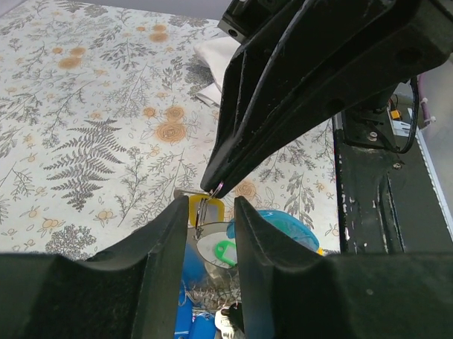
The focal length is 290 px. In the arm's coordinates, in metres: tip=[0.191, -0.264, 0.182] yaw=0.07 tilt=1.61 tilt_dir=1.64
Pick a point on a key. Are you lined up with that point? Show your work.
Key: at (222, 322)
Going straight down, the gripper lands at: (208, 223)
Gap right in the picture ≈ 0.015 m
Gap up in the picture ≈ -0.017 m
Picture right, in the arm's axes = (cos(yaw), sin(yaw)) = (cos(0.07), sin(0.07)) = (0.998, 0.070)
Picture up, in the arm's axes = (-sin(yaw), cos(yaw)) = (-0.070, 0.998)
Move = gap right × picture right + gap up × picture up = 0.015 × (0.998, 0.070) + (-0.017) × (-0.070, 0.998) = (0.016, -0.016) m
New position = tip + move = (0.191, -0.264) + (0.016, -0.016) = (0.207, -0.280) m
Distance to move = √(0.016² + (-0.016)²) = 0.023 m
Lined up (within 0.02 m)? 0.023 ≥ 0.02, so no
